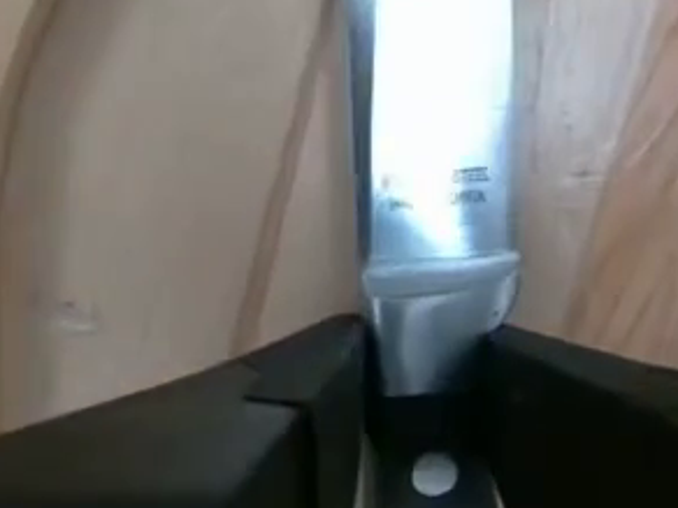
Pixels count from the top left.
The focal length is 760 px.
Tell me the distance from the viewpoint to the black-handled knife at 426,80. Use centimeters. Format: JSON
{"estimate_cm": 8.8}
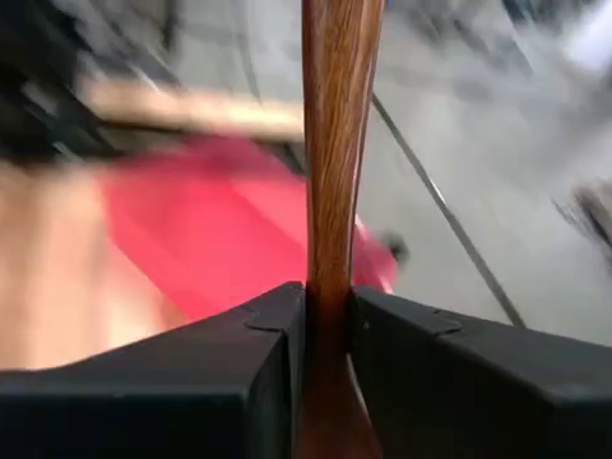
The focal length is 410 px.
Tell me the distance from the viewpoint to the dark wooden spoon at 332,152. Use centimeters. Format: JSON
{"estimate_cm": 9.8}
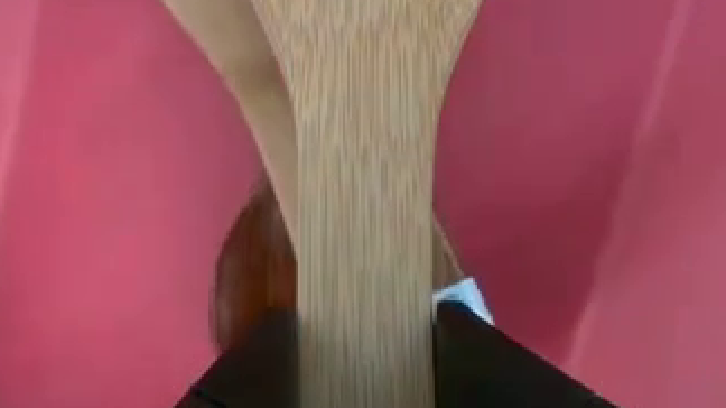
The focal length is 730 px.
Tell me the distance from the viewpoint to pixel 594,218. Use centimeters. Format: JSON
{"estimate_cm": 19.9}
